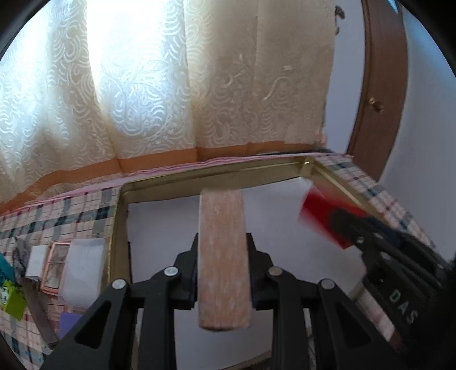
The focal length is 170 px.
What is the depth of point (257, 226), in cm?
20.4
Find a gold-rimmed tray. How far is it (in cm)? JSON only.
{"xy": [199, 174], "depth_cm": 22.0}
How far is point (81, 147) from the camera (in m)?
0.214
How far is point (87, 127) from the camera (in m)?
0.197
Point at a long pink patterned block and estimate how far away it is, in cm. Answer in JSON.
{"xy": [222, 256], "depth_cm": 7.9}
